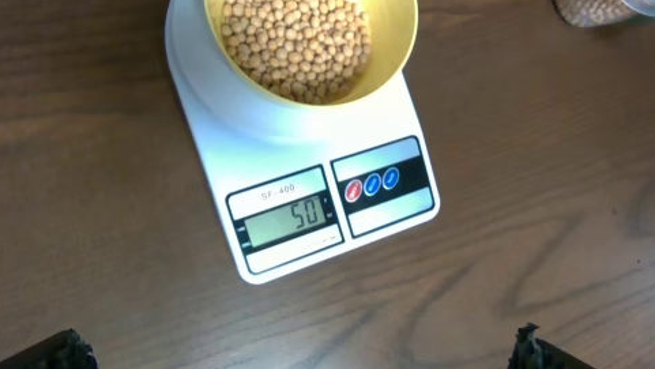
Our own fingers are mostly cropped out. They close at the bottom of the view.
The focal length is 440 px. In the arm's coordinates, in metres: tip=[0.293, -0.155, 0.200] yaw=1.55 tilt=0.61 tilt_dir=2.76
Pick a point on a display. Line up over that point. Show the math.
Display: pixel (298, 215)
Where the gripper would land: (229, 291)
Gap right in the image: about 0.043 m
Gap up in the image: about 0.050 m
Image right, in the arm's axes = (cos(yaw), sin(yaw)) = (cos(1.55), sin(1.55)) = (0.021, 1.000)
Image up, in the arm's axes = (-sin(yaw), cos(yaw)) = (-1.000, 0.021)
Move = gap right * image right + gap up * image up = 0.043 * (0.021, 1.000) + 0.050 * (-1.000, 0.021) = (-0.049, 0.044) m
Goal = tip + move = (0.293, -0.155) + (-0.049, 0.044) = (0.244, -0.111) m
Length of the move = sqrt((-0.049)^2 + 0.044^2) = 0.066 m
Already lined up (within 0.02 m)? 0.066 >= 0.02, so no
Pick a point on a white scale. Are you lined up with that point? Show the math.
White scale: pixel (320, 174)
Where the gripper would land: (229, 291)
Gap right in the image: about 0.056 m
Gap up in the image: about 0.077 m
Image right, in the arm's axes = (cos(yaw), sin(yaw)) = (cos(1.55), sin(1.55)) = (0.021, 1.000)
Image up, in the arm's axes = (-sin(yaw), cos(yaw)) = (-1.000, 0.021)
Move = gap right * image right + gap up * image up = 0.056 * (0.021, 1.000) + 0.077 * (-1.000, 0.021) = (-0.076, 0.058) m
Goal = tip + move = (0.293, -0.155) + (-0.076, 0.058) = (0.217, -0.097) m
Length of the move = sqrt((-0.076)^2 + 0.058^2) = 0.096 m
Lined up (within 0.02 m)? 0.096 >= 0.02, so no
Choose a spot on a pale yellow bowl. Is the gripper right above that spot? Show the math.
Pale yellow bowl: pixel (390, 30)
Where the gripper would land: (229, 291)
Gap right in the image: about 0.088 m
Gap up in the image: about 0.160 m
Image right, in the arm's axes = (cos(yaw), sin(yaw)) = (cos(1.55), sin(1.55)) = (0.021, 1.000)
Image up, in the arm's axes = (-sin(yaw), cos(yaw)) = (-1.000, 0.021)
Move = gap right * image right + gap up * image up = 0.088 * (0.021, 1.000) + 0.160 * (-1.000, 0.021) = (-0.158, 0.091) m
Goal = tip + move = (0.293, -0.155) + (-0.158, 0.091) = (0.135, -0.064) m
Length of the move = sqrt((-0.158)^2 + 0.091^2) = 0.182 m
Lined up (within 0.02 m)? 0.182 >= 0.02, so no
